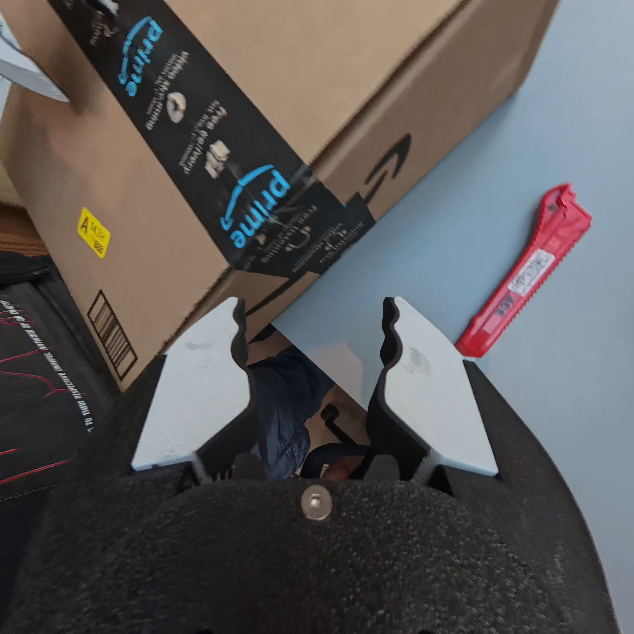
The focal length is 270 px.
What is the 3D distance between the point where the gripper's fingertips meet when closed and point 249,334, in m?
0.17

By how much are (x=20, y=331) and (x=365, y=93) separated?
298mm

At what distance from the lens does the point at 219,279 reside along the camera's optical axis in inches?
6.97

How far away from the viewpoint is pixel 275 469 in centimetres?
45.4

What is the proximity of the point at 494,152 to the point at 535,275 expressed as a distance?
11.0 cm

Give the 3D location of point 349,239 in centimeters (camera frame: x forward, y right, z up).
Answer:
(25.5, 3.2, 7.4)

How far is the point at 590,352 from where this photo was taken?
0.21 metres

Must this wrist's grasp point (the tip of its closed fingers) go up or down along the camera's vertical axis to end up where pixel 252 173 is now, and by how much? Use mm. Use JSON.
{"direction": "up", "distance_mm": 75}

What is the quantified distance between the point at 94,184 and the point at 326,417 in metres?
0.97

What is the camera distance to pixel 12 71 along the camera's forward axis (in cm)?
17.2

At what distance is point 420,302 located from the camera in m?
0.26

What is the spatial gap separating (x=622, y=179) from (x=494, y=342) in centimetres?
14.7

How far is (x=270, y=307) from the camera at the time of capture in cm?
26.8

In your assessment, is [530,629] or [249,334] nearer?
[530,629]

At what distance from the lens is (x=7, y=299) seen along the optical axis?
0.733 feet

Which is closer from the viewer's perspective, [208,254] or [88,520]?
[88,520]

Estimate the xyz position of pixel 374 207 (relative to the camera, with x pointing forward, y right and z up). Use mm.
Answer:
(233, 51, 96)

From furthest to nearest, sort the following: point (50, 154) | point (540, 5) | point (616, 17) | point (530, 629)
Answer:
point (50, 154), point (616, 17), point (540, 5), point (530, 629)

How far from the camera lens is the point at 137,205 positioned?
0.20 metres

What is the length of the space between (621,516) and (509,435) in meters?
0.27

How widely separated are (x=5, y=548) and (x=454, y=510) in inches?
9.02

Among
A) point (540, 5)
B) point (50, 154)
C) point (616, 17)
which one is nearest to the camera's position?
point (540, 5)

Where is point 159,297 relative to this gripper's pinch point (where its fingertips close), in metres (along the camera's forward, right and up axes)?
(0.059, -0.120, 0.006)

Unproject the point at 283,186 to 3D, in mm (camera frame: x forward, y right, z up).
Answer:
(150, -19, 73)

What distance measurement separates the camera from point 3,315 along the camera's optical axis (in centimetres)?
21.2

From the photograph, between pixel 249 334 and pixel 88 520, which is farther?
pixel 249 334

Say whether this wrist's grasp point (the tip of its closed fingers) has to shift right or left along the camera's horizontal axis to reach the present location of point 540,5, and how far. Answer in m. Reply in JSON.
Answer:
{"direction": "right", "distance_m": 0.126}
